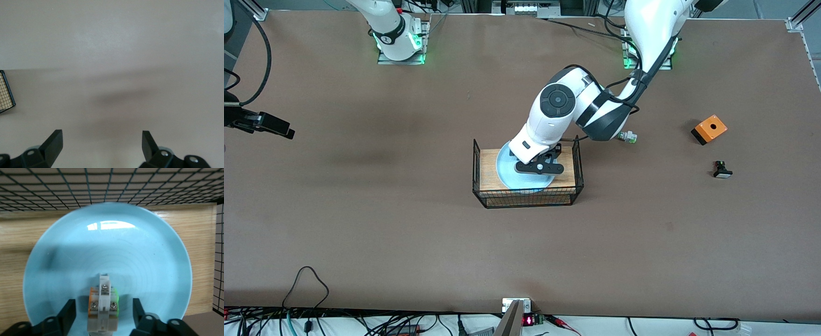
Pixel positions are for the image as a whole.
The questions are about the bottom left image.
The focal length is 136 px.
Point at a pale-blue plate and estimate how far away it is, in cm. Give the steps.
Location: (105, 245)
Edges: (25, 269), (191, 269)
Size in the image = 191 − 25 = 166 px
Physical size ≈ 18.5 cm
Depth = focal length × physical size / size in the image = 136 × 18.5 / 166 = 15.2 cm
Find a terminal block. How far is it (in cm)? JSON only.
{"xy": [102, 308], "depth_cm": 13.0}
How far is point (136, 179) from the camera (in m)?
0.092
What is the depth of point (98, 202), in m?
0.138
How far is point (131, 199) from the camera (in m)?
0.136
